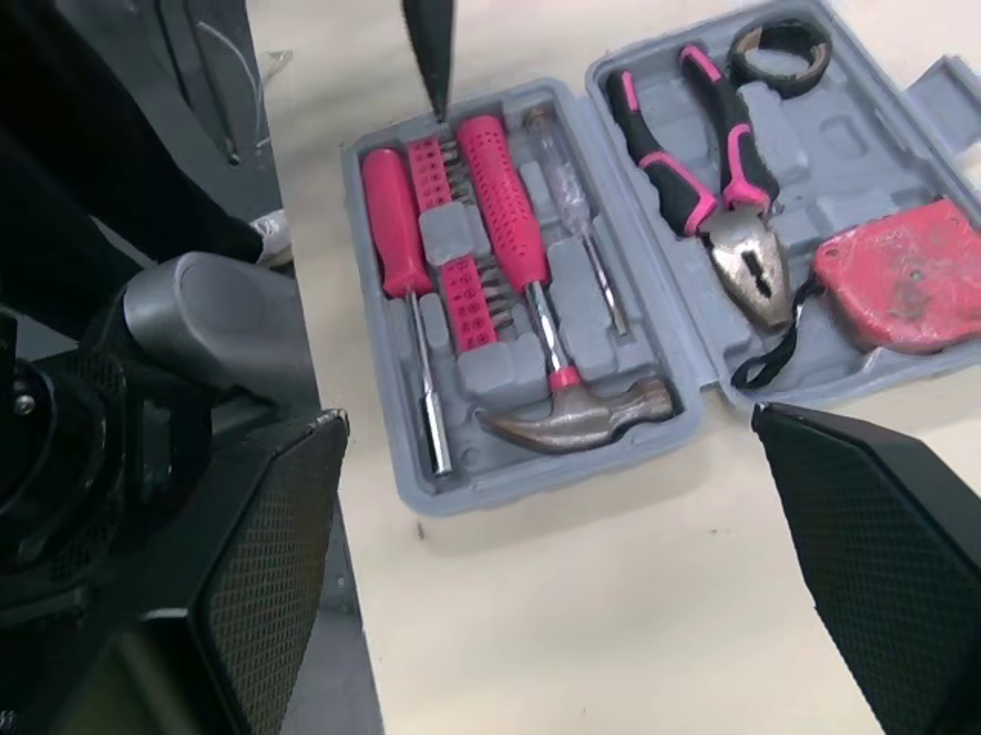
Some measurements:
Suppose I mirror this picture across its vertical axis. Would the tool case located at column 860, row 152 then appear on the right or left?
=> left
Were the tool case located at column 860, row 152 exchanged with an item placed at the very middle of the picture, in which direction, left or right, would the tool case located at column 860, row 152 be carried?
=> left
